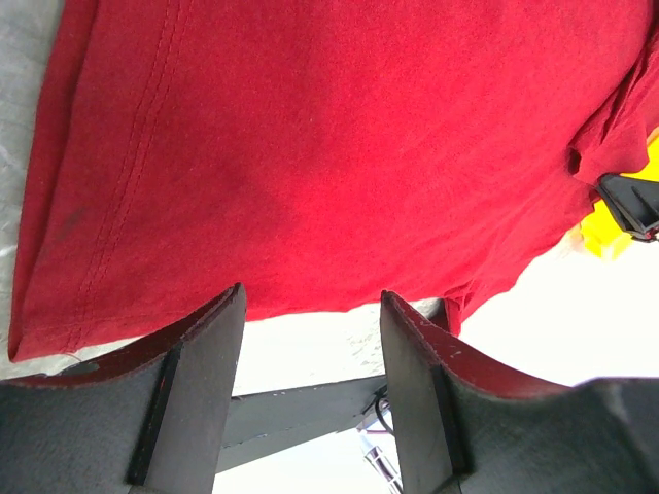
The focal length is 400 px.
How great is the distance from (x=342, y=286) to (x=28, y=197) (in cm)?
19.8

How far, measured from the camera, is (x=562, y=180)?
17.19 inches

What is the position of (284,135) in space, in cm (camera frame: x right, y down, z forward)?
(-1.8, -4.8, 17.0)

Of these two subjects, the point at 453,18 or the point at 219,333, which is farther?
the point at 453,18

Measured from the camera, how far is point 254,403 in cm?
34.7

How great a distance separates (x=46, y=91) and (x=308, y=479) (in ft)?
2.487

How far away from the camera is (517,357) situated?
2.712 ft

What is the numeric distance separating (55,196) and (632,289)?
90.7 centimetres

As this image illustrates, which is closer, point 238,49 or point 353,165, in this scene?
point 238,49

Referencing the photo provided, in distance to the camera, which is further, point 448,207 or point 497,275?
point 497,275

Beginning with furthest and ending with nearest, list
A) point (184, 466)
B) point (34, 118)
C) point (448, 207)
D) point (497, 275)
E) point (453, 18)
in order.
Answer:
point (497, 275) → point (448, 207) → point (453, 18) → point (34, 118) → point (184, 466)

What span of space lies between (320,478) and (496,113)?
2.404 feet

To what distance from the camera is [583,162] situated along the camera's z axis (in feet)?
1.277

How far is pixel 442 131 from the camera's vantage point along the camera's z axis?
0.774 feet

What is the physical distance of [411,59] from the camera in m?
0.184

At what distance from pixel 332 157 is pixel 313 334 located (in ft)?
0.572

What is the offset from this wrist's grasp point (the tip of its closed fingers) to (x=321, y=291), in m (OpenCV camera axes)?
(0.002, 0.011, 0.128)

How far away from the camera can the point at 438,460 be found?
72mm

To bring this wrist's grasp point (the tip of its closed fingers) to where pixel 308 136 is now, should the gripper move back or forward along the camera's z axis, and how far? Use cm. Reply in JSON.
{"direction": "forward", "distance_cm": 2.9}

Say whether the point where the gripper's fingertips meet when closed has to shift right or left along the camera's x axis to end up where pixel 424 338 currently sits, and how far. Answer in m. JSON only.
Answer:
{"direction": "right", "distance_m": 0.029}

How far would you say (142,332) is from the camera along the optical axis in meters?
0.200

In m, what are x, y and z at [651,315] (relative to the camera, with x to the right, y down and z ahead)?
(0.588, 0.120, 0.725)

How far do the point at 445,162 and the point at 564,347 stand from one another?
69.8 cm

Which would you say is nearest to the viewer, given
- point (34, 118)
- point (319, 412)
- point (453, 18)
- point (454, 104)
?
point (34, 118)

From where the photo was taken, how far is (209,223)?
0.178 metres

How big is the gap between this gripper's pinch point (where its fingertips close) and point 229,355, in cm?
3.7

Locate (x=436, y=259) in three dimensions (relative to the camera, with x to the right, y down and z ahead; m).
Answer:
(0.098, 0.009, 0.364)
